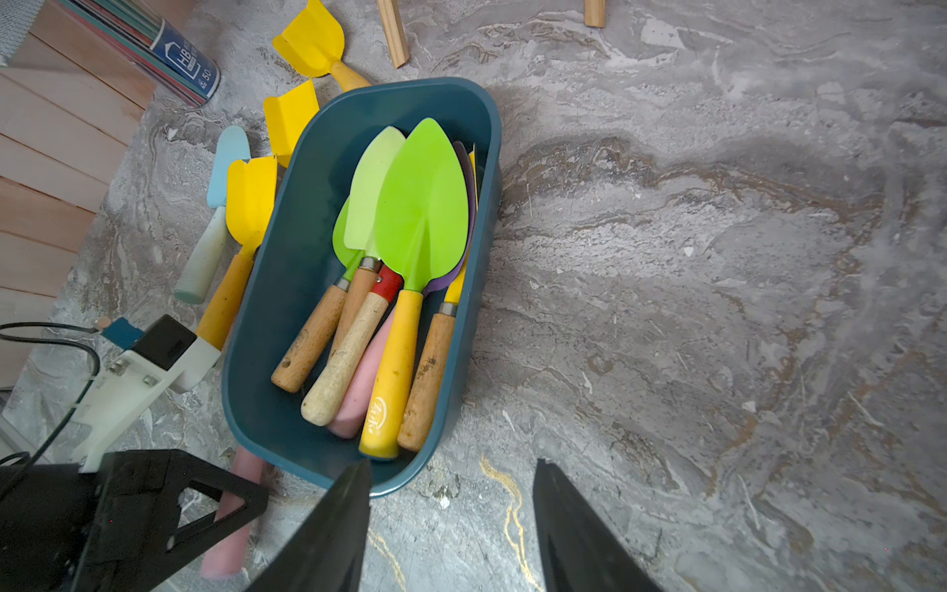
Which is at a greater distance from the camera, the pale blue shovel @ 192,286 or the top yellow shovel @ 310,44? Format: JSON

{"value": "top yellow shovel"}

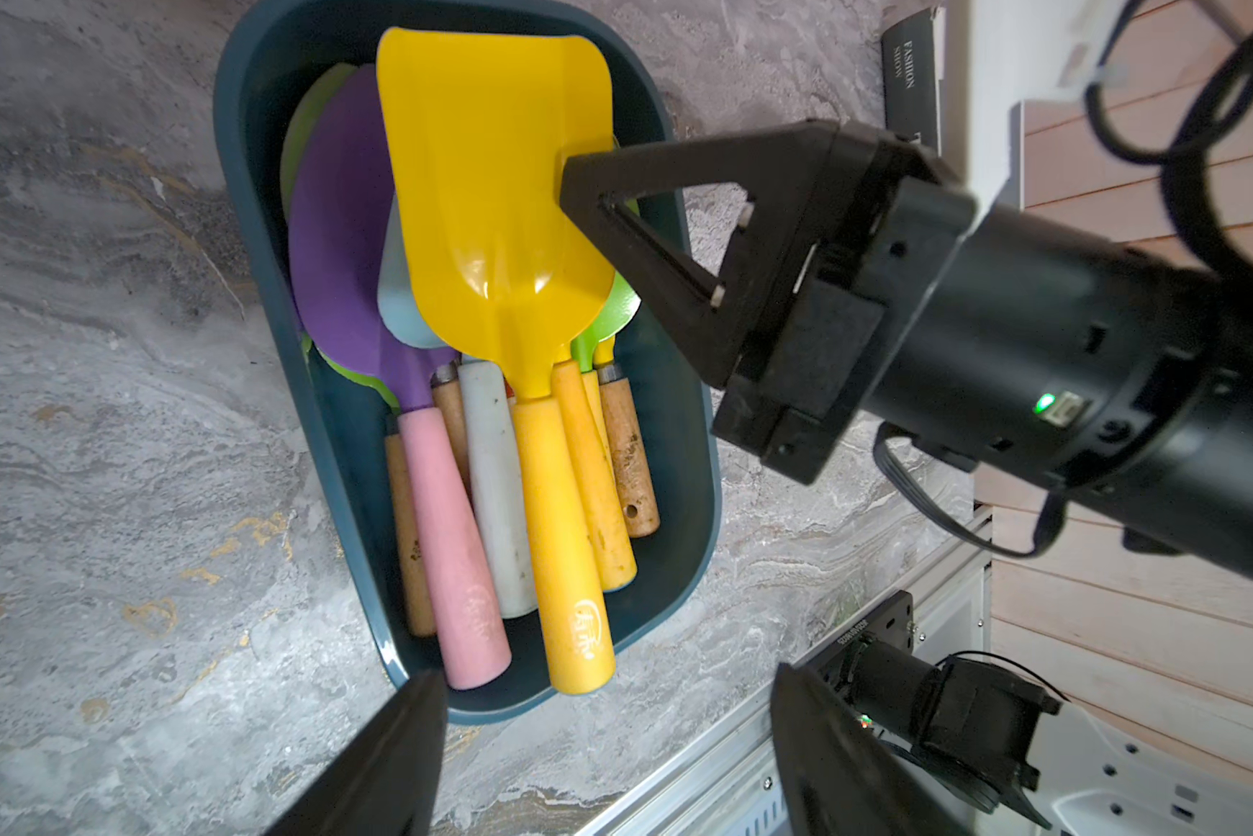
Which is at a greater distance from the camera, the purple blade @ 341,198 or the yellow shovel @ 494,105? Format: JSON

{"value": "purple blade"}

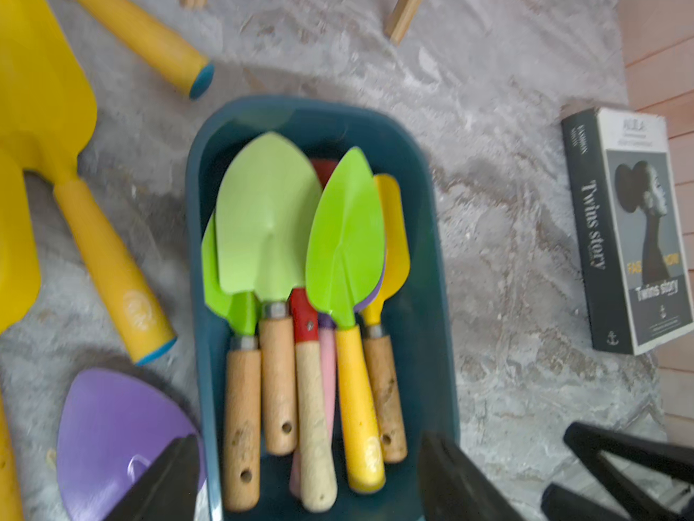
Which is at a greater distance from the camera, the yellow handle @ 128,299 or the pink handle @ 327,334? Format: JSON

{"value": "pink handle"}

